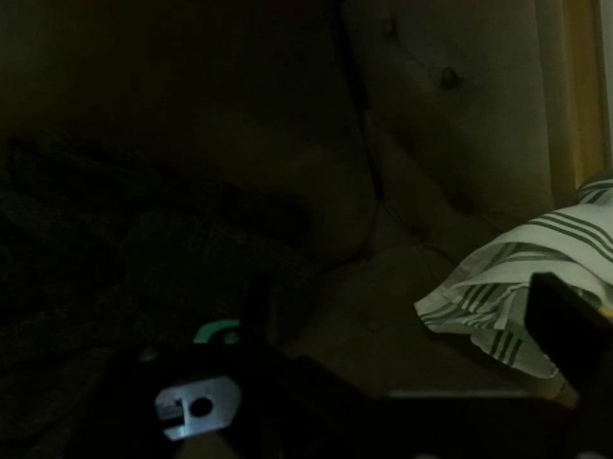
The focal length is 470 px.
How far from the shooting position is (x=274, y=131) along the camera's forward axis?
2.261ft

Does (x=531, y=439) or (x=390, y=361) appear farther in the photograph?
(x=390, y=361)

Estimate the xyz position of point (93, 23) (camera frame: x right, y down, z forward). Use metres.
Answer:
(-0.263, -0.255, 0.586)

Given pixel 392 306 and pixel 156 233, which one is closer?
pixel 156 233

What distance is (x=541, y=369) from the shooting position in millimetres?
570

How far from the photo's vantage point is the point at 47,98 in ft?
1.895

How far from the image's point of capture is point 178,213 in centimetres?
57.7

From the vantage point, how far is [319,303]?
729 millimetres

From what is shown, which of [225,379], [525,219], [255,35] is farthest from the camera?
[255,35]

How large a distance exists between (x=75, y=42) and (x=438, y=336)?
0.602 m

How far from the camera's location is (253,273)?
622mm

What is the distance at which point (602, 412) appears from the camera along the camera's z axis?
0.265 ft

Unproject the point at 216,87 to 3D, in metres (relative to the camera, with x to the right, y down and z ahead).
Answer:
(-0.123, -0.197, 0.650)

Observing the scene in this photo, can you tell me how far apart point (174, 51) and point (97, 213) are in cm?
24.2

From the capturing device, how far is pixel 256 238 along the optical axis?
2.043 ft

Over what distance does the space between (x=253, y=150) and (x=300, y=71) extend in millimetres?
137

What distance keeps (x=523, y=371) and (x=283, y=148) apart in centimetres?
44.2
